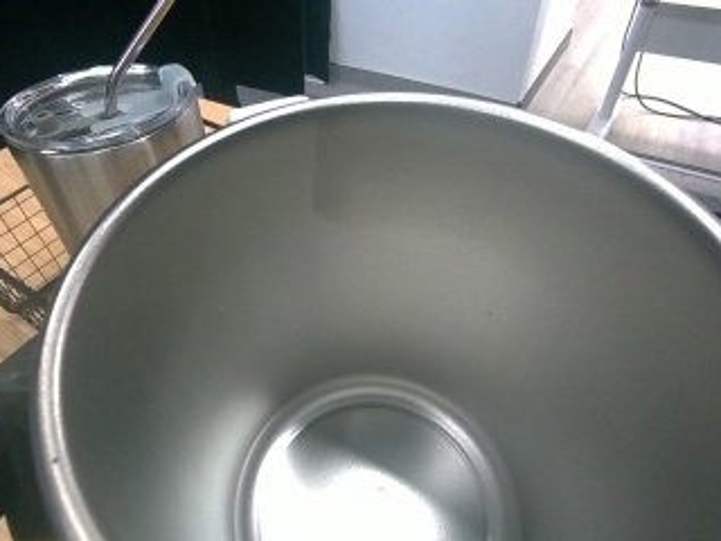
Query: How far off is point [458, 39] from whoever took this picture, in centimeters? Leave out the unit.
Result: 169.5
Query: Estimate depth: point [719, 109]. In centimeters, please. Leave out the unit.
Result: 192.2
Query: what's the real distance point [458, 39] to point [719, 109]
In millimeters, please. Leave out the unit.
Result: 1069
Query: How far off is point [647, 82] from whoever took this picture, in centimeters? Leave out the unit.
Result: 208.7
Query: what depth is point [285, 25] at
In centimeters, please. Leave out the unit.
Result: 145.4
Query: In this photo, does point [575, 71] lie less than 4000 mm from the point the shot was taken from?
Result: yes
